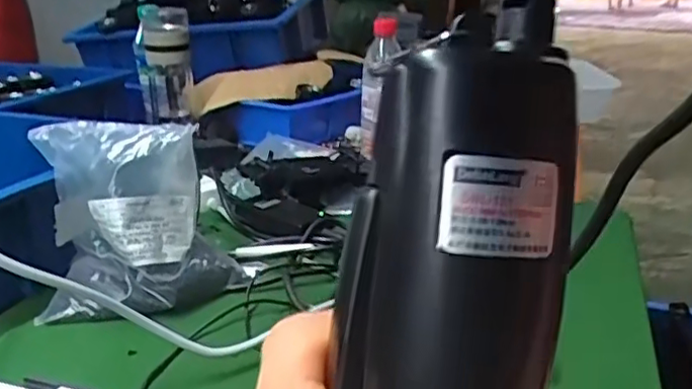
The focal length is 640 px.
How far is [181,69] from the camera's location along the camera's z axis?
3.360 ft

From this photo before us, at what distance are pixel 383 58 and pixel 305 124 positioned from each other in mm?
215

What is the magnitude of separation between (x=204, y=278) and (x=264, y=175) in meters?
0.23

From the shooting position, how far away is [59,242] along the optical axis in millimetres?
630

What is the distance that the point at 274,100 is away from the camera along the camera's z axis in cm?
107.1

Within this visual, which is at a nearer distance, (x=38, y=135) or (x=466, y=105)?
(x=466, y=105)

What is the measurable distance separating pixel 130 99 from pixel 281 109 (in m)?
0.32

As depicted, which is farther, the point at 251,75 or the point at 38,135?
the point at 251,75

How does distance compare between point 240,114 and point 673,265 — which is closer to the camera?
point 240,114

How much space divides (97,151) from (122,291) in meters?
0.13

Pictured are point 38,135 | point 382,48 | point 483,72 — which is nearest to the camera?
point 483,72

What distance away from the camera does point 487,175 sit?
105mm

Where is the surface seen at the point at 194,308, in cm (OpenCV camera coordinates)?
(-13.7, 10.3, 58.0)

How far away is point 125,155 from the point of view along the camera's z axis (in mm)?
569

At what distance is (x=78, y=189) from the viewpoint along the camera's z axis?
0.60 m

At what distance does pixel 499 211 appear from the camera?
4.16 inches

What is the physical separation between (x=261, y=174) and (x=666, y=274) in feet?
6.83

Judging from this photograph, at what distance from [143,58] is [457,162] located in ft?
3.35

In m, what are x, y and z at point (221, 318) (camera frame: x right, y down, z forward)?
(-0.111, 0.110, 0.571)

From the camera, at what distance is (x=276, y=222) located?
730 mm

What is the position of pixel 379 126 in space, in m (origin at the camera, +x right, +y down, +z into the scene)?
(0.007, -0.014, 0.136)

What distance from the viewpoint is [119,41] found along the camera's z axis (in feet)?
3.89

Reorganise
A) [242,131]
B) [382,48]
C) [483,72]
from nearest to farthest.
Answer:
[483,72] < [382,48] < [242,131]
